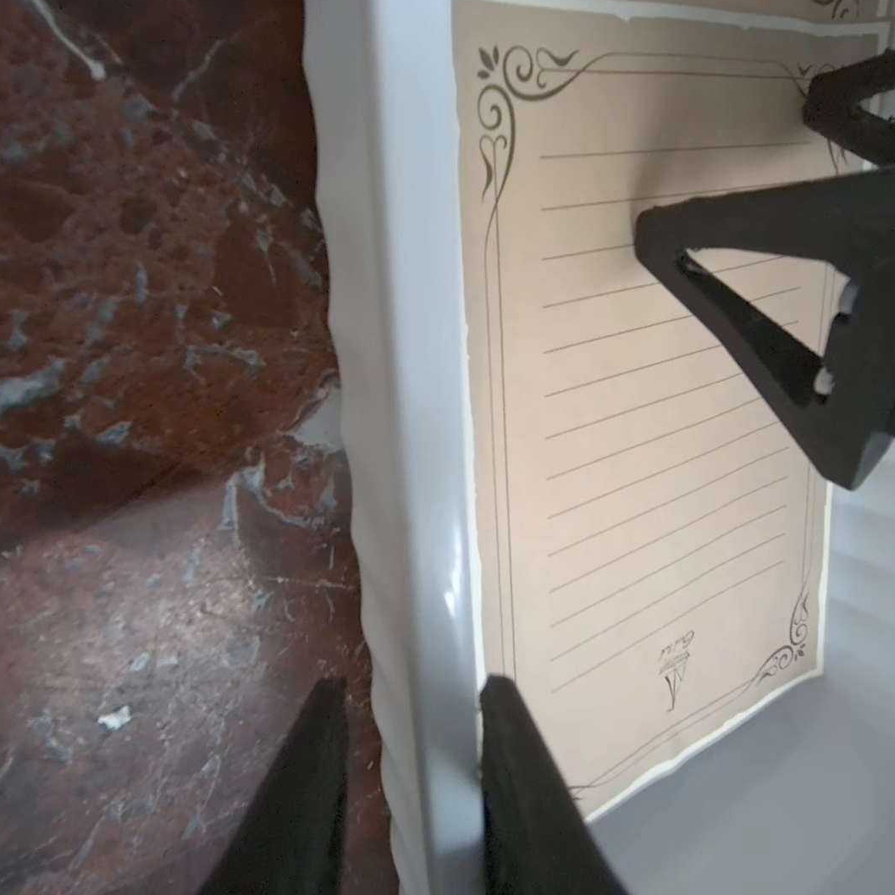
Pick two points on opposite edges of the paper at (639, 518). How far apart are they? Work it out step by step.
Real size: about 24.7 cm
Endpoints: (622, 792), (670, 19)
Size in pixels = sqrt((670 - 622)^2 + (792 - 19)^2) = 774 px
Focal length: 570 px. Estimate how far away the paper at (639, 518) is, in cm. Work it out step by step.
Depth = focal length * real size / size in pixels = 570 * 24.7 / 774 = 18.2 cm
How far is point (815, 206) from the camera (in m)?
0.116
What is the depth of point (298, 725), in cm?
8.3
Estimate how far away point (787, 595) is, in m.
0.242
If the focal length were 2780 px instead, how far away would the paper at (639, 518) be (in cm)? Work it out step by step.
Depth = focal length * real size / size in pixels = 2780 * 24.7 / 774 = 88.7 cm
